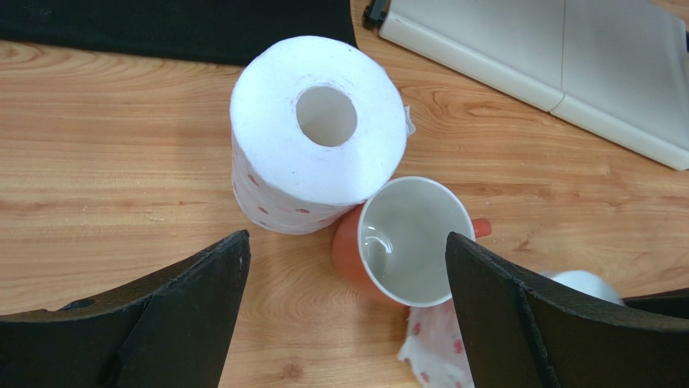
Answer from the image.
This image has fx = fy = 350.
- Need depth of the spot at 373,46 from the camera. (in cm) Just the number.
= 37.4
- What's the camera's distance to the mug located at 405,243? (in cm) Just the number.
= 29.8
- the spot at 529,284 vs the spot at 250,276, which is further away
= spot at 250,276
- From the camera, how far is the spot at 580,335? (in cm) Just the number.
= 6.4
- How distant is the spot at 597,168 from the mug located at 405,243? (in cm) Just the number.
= 30.6
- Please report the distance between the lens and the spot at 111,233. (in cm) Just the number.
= 25.6
